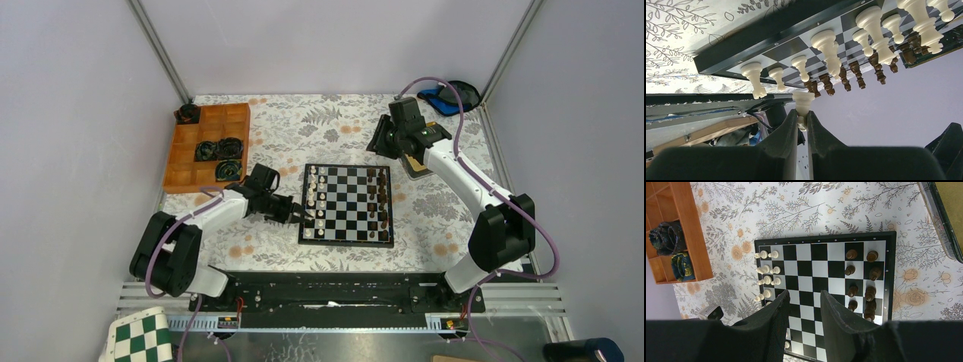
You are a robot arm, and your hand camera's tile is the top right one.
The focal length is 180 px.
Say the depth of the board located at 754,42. That's 0.121 metres.
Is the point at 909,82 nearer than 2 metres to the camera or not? Yes
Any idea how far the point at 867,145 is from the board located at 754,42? Close to 0.775 metres.
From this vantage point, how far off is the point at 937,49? Looks like 0.114 metres.
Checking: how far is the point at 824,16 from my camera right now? The point at 824,16 sits about 0.113 metres away.
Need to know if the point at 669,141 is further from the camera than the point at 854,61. Yes
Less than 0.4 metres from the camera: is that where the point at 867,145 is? No
